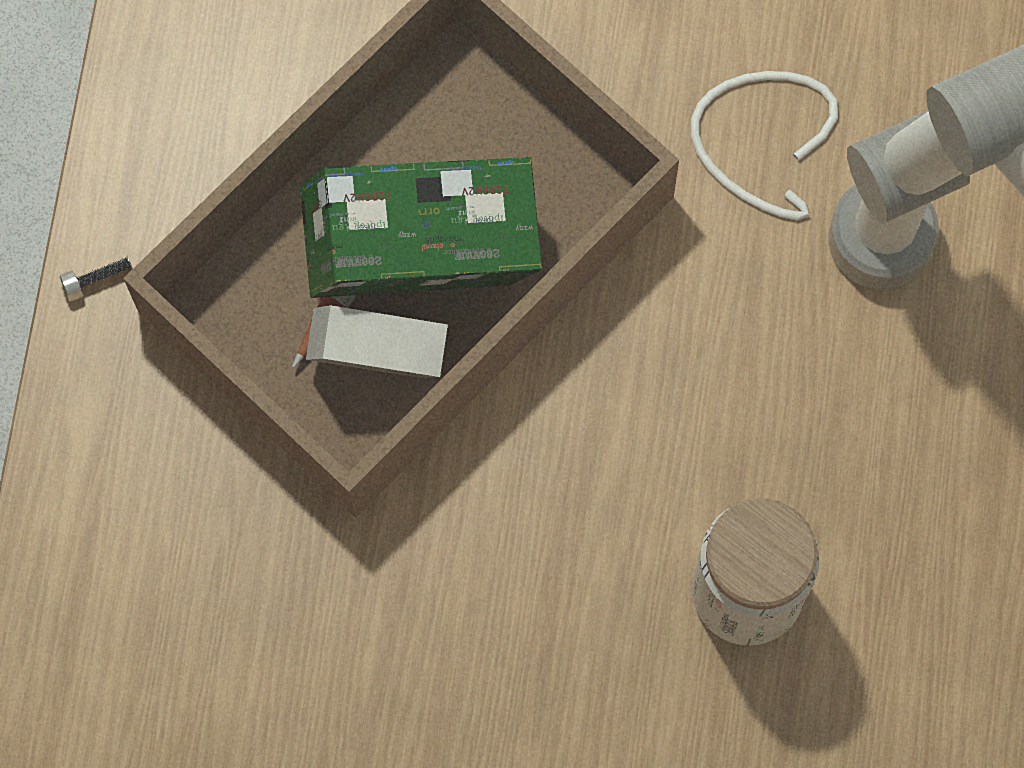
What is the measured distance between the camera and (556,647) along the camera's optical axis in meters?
1.897

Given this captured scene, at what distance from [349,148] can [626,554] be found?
1.079ft

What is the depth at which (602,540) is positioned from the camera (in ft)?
6.283

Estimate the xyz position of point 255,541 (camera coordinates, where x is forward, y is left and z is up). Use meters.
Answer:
(1.916, 0.165, -0.101)

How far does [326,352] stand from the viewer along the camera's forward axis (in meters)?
1.870

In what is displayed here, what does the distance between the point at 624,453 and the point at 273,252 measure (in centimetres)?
26.7

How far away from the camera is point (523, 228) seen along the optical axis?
6.189 ft

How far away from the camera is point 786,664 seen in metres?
1.894

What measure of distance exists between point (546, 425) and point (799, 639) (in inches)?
8.39

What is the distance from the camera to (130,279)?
6.181 ft

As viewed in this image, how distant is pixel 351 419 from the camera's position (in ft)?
6.344

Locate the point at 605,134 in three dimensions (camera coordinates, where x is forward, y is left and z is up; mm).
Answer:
(1950, -61, 163)

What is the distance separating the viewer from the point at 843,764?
73.90 inches

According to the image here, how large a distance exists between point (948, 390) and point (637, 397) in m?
0.202

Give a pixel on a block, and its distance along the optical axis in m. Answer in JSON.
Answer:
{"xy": [376, 341], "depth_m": 1.879}

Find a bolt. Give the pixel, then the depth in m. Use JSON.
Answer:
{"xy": [92, 277], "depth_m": 1.950}
